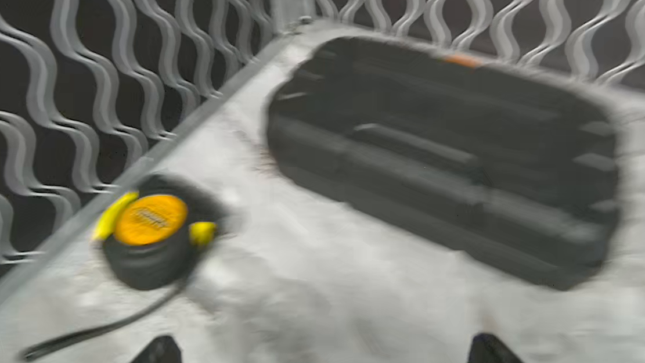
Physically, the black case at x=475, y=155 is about 24.0 centimetres in length.
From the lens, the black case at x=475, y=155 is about 25.7 centimetres away.
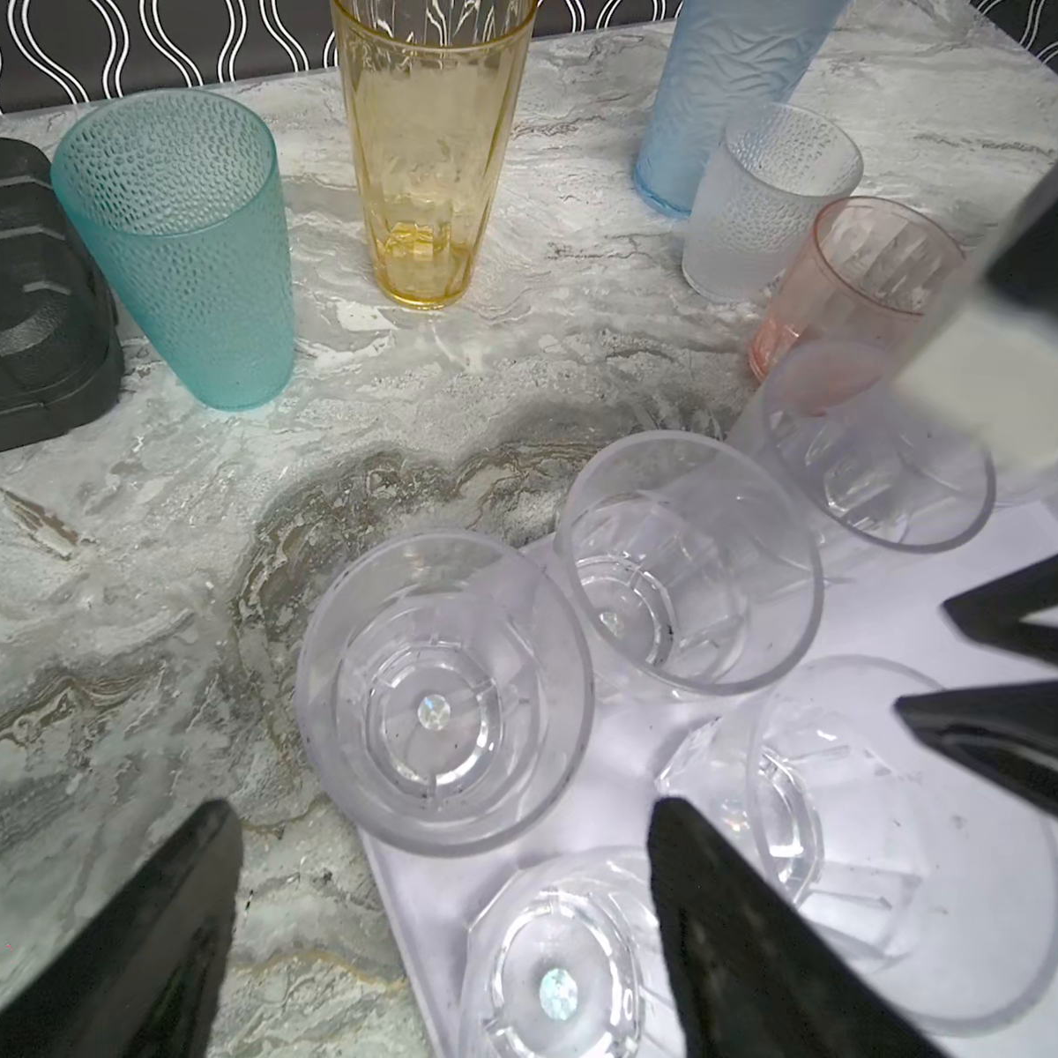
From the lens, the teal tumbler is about 24.8 centimetres away.
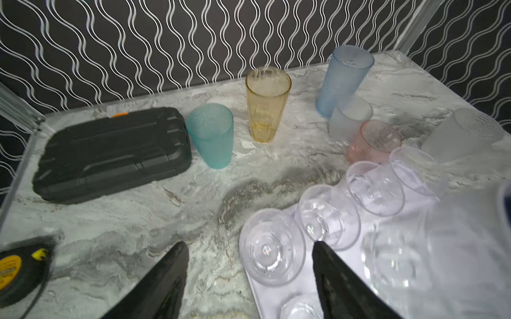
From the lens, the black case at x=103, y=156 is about 31.5 centimetres away.
